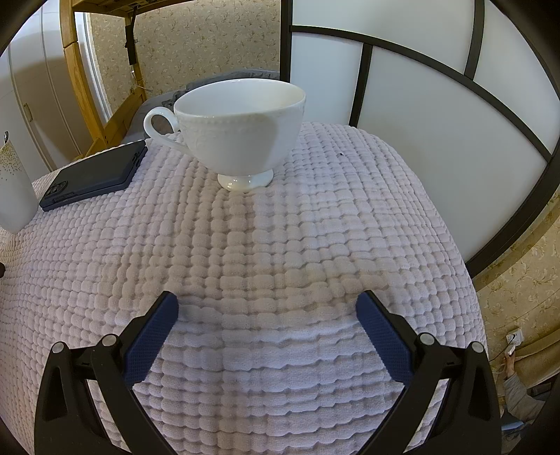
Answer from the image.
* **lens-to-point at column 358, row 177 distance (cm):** 17.4
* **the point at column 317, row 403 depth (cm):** 8.1
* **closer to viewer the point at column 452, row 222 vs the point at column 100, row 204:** point at column 100, row 204
